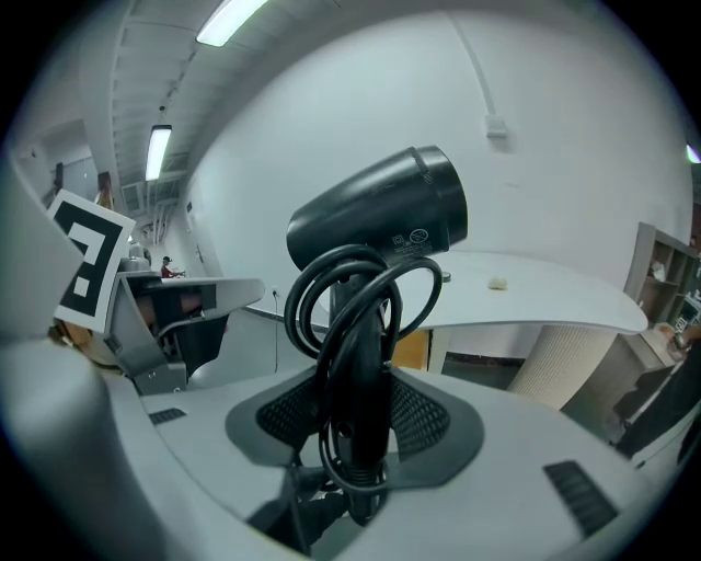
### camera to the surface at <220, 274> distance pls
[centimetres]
204.4 cm

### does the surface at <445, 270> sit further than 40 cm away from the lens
Yes

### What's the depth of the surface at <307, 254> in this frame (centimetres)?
11.6 cm

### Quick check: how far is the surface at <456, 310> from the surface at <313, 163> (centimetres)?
105.7 cm

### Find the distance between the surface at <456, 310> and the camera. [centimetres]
33.7 cm

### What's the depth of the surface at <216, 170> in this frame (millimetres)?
1286 mm

